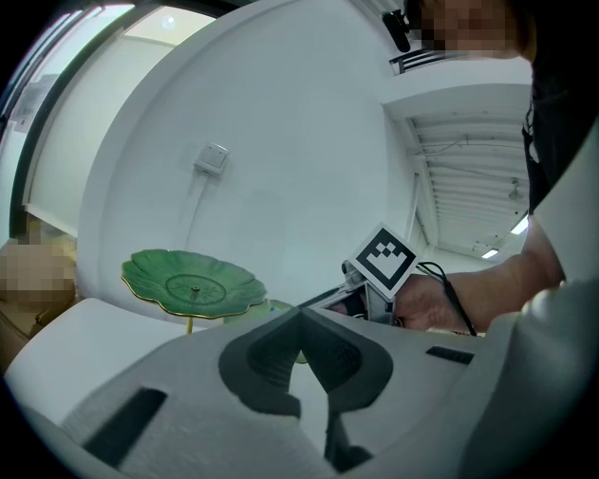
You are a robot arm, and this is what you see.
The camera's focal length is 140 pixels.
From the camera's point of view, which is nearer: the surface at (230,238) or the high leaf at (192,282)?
high leaf at (192,282)
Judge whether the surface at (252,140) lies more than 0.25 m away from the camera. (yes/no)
Yes.
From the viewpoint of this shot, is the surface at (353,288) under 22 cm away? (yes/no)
Yes.
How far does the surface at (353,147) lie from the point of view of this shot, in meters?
0.726
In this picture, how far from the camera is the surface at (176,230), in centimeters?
36.0
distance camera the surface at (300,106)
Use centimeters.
49.8
